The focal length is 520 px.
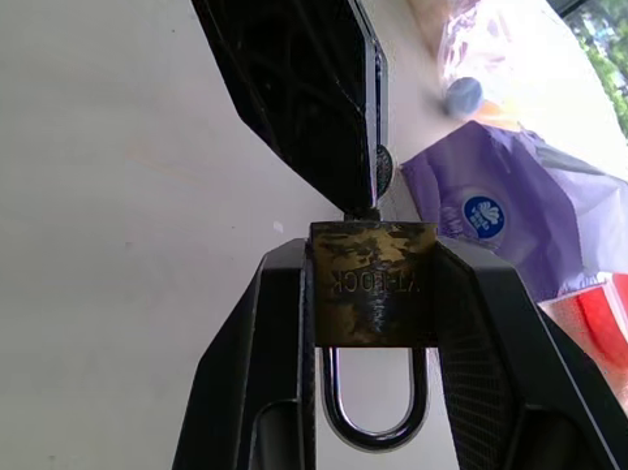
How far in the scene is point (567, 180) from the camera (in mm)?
300

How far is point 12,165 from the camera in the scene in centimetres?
16.9

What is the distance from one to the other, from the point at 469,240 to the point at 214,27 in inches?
10.21

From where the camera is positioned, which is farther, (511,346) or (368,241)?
(368,241)

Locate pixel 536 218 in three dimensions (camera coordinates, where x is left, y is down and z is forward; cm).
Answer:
(-12.9, -1.0, 30.5)

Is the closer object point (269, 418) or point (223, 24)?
point (269, 418)

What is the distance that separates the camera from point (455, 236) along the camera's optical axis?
33.5 cm

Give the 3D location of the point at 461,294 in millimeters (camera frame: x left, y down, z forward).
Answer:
(-22, 9, 78)

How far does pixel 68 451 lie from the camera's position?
0.485ft

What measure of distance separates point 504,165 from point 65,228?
247 millimetres

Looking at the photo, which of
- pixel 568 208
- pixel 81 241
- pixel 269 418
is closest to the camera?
pixel 269 418

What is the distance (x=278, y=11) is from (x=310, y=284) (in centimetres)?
5.0

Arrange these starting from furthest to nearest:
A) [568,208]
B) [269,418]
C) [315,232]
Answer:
[568,208], [315,232], [269,418]

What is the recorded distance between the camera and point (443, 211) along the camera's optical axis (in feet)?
1.12

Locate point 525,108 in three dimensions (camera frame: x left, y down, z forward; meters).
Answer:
(-0.172, -0.103, 0.424)

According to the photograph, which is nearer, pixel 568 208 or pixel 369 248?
pixel 369 248

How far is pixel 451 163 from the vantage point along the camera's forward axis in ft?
1.10

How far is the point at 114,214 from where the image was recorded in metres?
0.19

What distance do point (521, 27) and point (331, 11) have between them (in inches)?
18.40

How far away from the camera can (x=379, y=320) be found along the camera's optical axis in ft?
0.31

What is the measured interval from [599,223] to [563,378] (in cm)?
28.2

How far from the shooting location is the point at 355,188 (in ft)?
0.35
